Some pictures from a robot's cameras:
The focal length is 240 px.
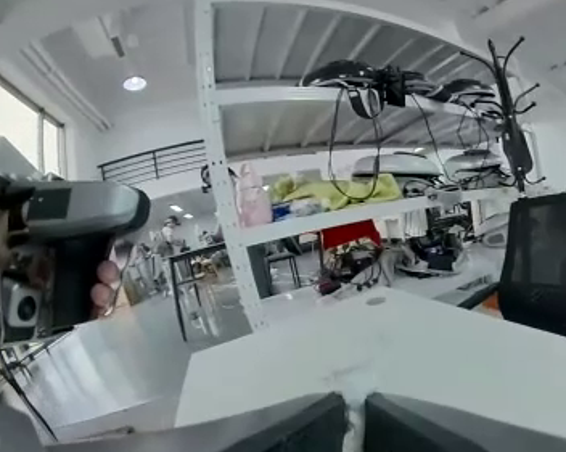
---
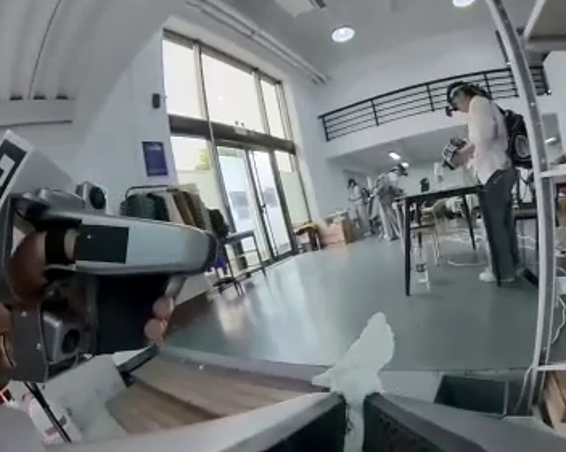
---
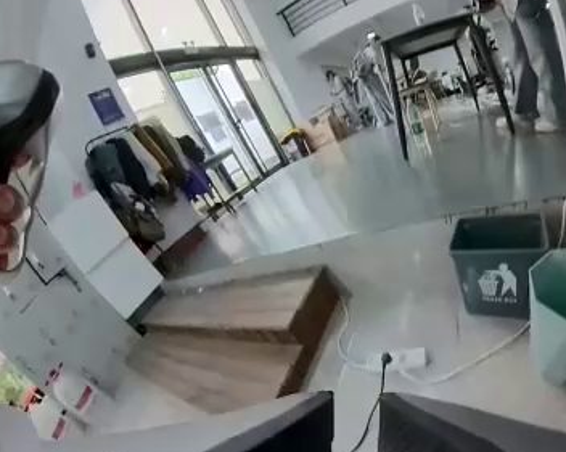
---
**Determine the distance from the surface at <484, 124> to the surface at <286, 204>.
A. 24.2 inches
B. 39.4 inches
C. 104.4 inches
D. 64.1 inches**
D

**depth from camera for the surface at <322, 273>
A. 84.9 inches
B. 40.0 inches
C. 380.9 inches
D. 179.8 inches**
B

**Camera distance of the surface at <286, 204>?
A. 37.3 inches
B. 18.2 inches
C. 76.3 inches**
C

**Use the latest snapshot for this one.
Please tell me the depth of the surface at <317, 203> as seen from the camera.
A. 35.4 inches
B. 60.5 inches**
B

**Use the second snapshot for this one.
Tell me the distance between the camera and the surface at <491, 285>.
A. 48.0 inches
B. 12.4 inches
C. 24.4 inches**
A

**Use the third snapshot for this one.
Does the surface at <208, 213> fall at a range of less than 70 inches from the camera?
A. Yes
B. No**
B

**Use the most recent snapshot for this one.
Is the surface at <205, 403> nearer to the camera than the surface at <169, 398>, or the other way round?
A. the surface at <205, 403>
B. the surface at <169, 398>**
A

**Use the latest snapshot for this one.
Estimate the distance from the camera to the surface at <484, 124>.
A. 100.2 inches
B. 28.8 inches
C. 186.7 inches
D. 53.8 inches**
D

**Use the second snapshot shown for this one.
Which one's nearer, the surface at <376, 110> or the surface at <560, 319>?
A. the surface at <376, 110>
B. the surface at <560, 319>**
B

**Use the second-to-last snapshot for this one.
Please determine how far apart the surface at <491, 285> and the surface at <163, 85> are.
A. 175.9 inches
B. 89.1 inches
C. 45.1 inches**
A

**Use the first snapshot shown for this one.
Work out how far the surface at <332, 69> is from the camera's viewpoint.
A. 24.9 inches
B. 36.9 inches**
B

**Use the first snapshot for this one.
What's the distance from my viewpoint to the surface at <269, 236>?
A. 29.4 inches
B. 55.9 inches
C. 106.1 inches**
A

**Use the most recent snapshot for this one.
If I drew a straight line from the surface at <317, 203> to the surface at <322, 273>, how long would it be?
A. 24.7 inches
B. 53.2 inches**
A

